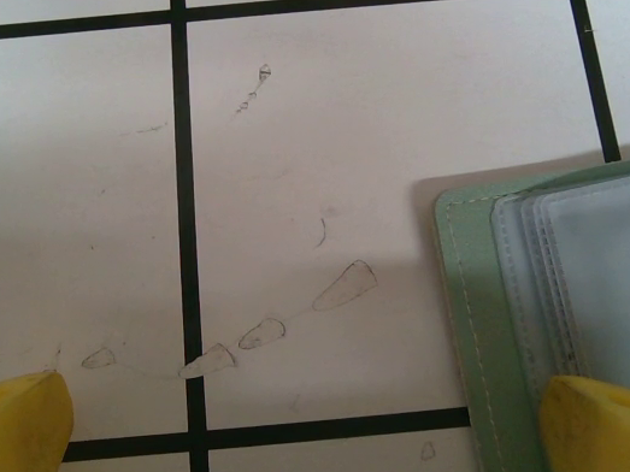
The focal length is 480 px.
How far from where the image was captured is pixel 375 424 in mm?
102

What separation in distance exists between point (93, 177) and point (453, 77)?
0.291 ft

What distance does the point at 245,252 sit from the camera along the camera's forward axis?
0.107m

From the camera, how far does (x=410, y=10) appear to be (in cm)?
11.7

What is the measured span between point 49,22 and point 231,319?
0.286 ft

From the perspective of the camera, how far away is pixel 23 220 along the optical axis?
10.7 centimetres

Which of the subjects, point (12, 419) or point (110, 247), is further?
point (110, 247)

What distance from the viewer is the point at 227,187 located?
0.109m

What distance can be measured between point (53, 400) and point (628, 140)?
136 millimetres

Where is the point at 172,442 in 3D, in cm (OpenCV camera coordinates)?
(-3.0, 4.4, 10.0)

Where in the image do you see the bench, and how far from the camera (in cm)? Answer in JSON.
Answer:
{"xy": [312, 90], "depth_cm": 11.3}

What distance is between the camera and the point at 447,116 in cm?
11.3

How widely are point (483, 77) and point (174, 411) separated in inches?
4.11

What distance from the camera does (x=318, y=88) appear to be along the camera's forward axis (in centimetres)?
11.4

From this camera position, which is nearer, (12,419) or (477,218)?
(12,419)

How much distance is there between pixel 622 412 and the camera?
77 mm

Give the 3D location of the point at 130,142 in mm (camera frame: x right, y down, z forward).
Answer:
(-44, -22, 110)
